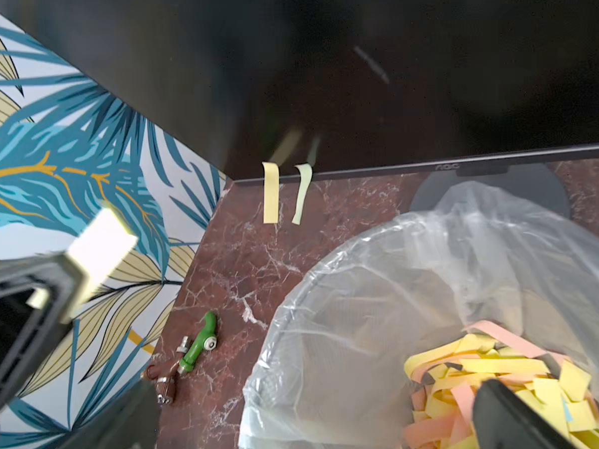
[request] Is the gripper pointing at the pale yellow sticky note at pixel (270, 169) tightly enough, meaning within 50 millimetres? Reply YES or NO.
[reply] NO
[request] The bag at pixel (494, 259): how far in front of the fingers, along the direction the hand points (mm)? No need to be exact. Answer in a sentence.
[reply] The bag at pixel (494, 259) lies ahead of the gripper tips, along the gripper axis, by 101 millimetres.
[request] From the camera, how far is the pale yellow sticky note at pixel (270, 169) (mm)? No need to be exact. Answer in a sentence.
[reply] The image puts the pale yellow sticky note at pixel (270, 169) at a depth of 429 millimetres.
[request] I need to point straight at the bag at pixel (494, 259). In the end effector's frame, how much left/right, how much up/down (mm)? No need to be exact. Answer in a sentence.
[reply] The sideways and vertical offset from the gripper's axis to the bag at pixel (494, 259) is 104 millimetres right and 28 millimetres down.
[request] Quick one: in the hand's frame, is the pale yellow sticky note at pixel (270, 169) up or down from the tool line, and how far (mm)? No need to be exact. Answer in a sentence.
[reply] The up/down offset of the pale yellow sticky note at pixel (270, 169) from the tool axis, in the tool frame, is 68 millimetres down.
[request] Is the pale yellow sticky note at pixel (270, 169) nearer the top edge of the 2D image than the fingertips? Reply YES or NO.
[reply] YES.
